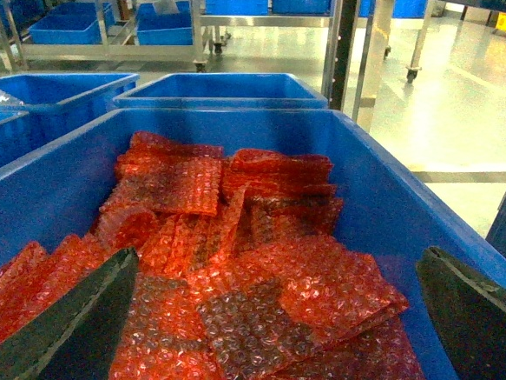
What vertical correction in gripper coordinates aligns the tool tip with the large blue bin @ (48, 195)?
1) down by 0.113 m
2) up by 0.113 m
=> 1)
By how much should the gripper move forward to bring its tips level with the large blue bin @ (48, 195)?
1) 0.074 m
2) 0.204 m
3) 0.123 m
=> 2)
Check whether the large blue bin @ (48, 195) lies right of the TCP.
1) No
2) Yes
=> 1)
